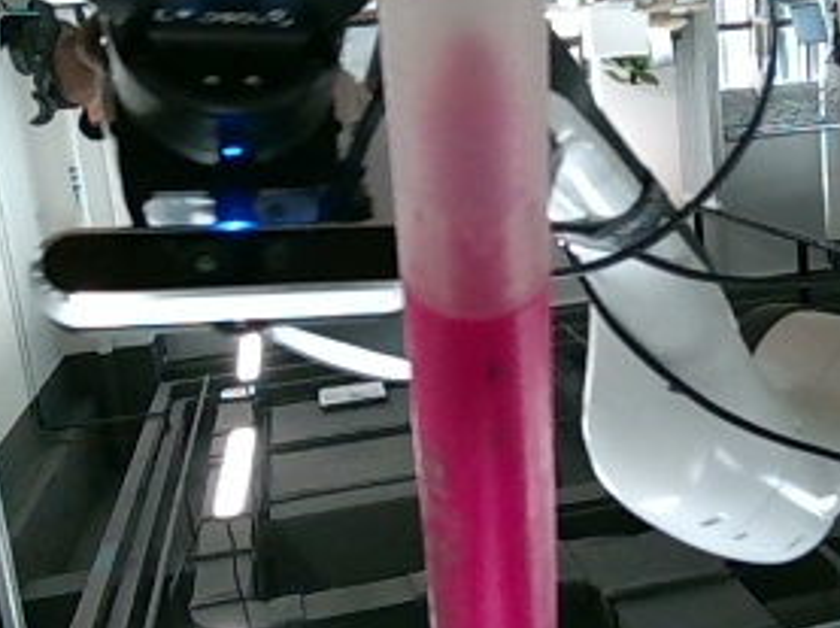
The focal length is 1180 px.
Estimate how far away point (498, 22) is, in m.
0.103
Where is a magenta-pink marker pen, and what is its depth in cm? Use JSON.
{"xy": [474, 538], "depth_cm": 12.7}
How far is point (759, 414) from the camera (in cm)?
64.6
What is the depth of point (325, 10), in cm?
33.6
